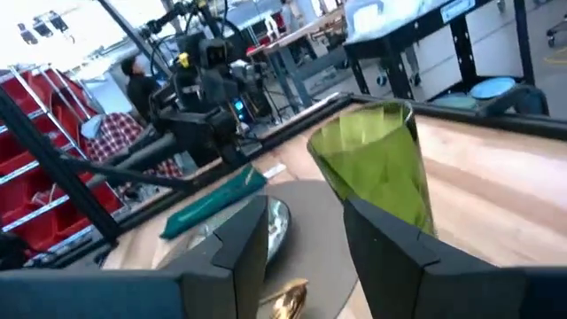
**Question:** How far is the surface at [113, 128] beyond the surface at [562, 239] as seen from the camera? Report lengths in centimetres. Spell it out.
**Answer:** one hundred eighty-three centimetres

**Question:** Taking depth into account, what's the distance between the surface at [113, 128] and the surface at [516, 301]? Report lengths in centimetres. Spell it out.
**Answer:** two hundred thirty-nine centimetres

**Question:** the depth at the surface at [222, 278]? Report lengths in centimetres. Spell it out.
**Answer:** five centimetres

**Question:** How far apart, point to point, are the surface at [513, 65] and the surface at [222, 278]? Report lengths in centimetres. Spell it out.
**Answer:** two hundred seventy-two centimetres

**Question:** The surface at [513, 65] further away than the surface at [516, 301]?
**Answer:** yes

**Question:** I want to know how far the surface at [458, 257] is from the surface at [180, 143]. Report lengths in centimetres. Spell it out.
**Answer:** eighty-two centimetres

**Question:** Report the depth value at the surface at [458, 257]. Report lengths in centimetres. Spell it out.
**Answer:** six centimetres

